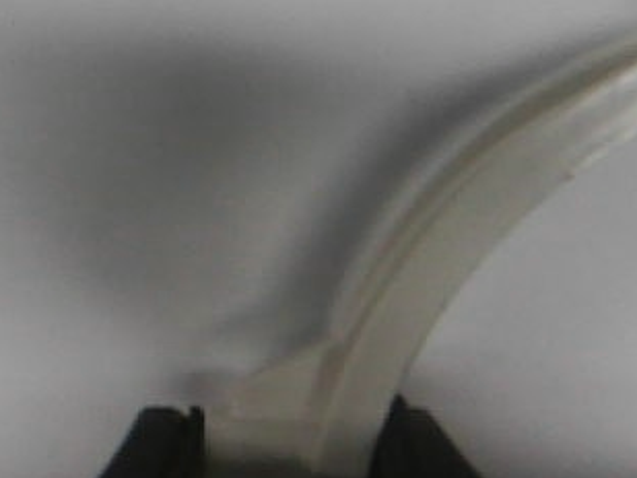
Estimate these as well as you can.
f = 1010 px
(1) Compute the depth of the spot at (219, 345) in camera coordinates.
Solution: ~144 mm.
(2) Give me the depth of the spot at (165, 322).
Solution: ~142 mm.
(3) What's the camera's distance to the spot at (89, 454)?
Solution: ~141 mm.
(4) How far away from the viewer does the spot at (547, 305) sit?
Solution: ~154 mm.
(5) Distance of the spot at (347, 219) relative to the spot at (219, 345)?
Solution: ~26 mm.
